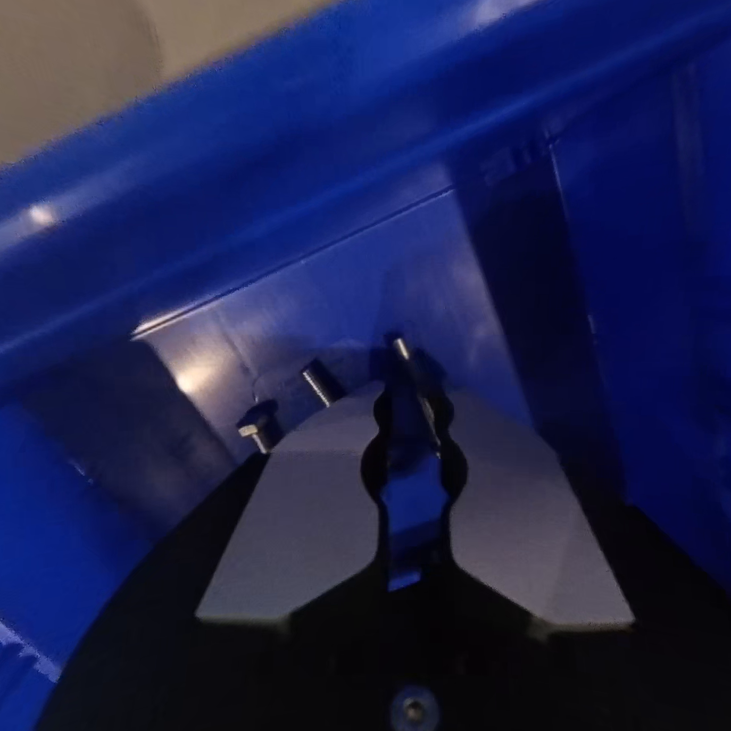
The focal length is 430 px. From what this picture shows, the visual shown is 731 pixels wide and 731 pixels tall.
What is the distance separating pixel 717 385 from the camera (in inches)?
3.45

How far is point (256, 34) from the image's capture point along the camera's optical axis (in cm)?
12.3

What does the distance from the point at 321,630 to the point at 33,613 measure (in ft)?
0.382

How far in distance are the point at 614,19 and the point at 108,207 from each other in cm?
4.7

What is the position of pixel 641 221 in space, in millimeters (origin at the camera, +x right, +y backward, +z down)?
(62, -94, -31)

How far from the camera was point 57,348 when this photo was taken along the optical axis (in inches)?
3.87

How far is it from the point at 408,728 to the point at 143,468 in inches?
5.59

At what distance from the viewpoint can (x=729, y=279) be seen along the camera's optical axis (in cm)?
7.6

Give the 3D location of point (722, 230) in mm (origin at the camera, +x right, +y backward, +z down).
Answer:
(64, -74, -24)

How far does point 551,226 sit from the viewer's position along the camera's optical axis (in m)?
0.129

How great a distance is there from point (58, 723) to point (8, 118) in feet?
0.473

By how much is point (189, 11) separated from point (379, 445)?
117 mm

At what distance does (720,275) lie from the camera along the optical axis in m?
0.077

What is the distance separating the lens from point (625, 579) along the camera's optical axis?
0.061 meters

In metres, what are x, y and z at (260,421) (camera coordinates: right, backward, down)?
(-0.034, -0.146, 0.020)

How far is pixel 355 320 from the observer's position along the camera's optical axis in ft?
0.463

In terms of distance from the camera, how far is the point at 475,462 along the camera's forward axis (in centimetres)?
8.9
